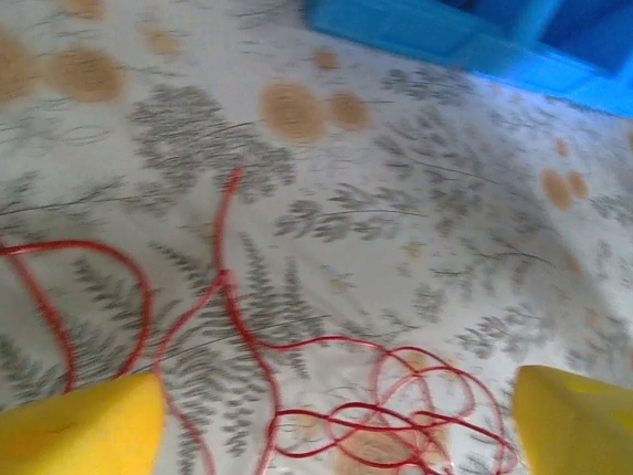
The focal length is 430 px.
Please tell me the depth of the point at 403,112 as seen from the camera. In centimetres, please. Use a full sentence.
In this image, the depth of the point at 403,112 is roughly 30.2 centimetres.

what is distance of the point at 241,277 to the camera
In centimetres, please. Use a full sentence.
From the viewpoint of this photo, the point at 241,277 is 20.8 centimetres away.

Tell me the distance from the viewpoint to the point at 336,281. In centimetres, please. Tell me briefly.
The camera depth at the point at 336,281 is 23.4 centimetres.

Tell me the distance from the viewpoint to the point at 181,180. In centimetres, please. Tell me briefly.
The depth of the point at 181,180 is 20.7 centimetres.

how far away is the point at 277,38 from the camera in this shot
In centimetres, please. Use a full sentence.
The picture puts the point at 277,38 at a depth of 26.4 centimetres.

